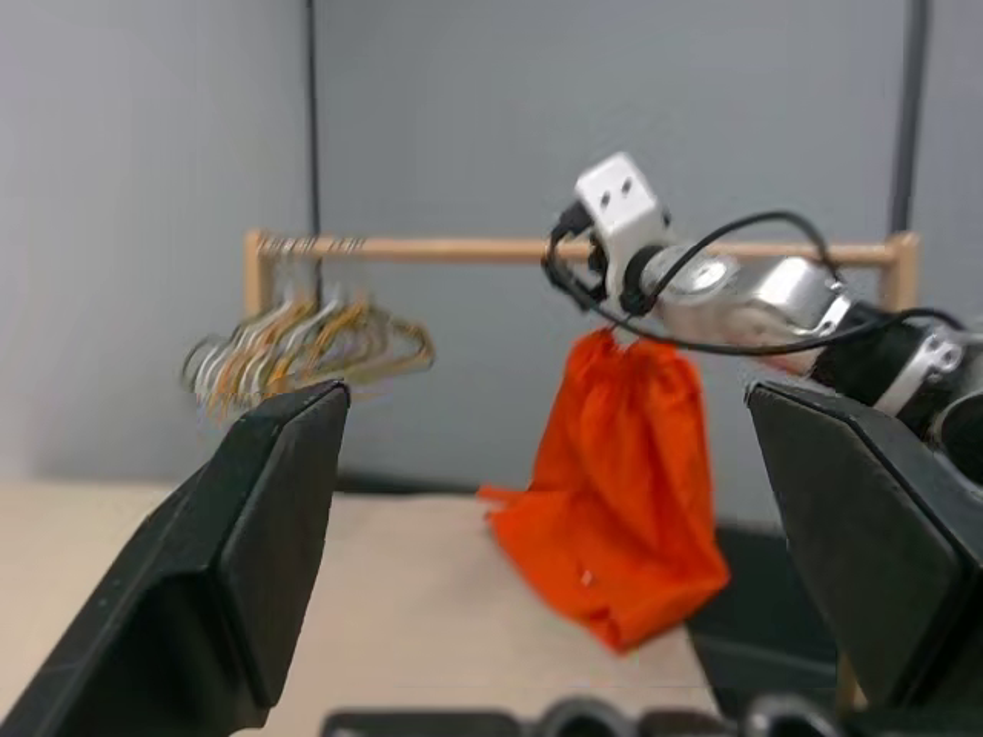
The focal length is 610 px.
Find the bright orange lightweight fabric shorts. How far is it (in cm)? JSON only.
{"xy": [624, 482], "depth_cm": 57.2}
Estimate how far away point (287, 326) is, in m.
0.735
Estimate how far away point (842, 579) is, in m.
0.079
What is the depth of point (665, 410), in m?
0.554
